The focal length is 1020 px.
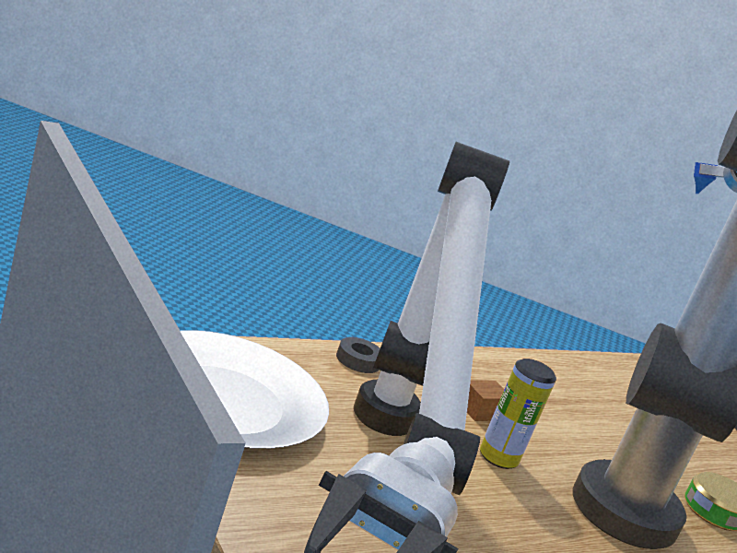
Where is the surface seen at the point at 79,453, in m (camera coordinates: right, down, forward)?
(-0.259, 0.159, 0.912)

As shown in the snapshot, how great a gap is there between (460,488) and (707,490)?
0.465 meters

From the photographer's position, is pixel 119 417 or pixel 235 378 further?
pixel 235 378

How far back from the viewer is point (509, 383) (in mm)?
1238

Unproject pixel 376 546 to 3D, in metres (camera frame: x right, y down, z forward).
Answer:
(0.008, 0.276, 1.044)

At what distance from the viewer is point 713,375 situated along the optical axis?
3.731 ft

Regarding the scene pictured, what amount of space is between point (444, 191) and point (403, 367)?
0.708ft

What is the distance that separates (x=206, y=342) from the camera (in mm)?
1283

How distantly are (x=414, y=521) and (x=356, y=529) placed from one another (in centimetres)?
21.6

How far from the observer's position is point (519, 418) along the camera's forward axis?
4.047ft

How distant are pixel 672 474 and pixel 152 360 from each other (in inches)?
27.05

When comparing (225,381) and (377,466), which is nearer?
(377,466)

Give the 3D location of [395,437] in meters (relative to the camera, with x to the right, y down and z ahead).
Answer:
(0.033, 0.198, 1.253)

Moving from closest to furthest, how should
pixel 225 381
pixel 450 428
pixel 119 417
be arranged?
pixel 119 417 < pixel 450 428 < pixel 225 381

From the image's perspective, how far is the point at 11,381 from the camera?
3.751ft

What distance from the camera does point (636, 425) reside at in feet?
3.943

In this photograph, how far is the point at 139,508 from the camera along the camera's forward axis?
30.56 inches

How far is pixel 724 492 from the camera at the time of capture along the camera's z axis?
1.316 meters

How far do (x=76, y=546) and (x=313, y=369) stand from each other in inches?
19.46

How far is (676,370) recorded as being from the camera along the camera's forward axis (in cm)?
114.0

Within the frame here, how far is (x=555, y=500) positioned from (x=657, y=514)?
0.120 meters

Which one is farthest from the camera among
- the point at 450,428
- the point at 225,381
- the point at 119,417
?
the point at 225,381

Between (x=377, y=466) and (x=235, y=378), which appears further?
(x=235, y=378)
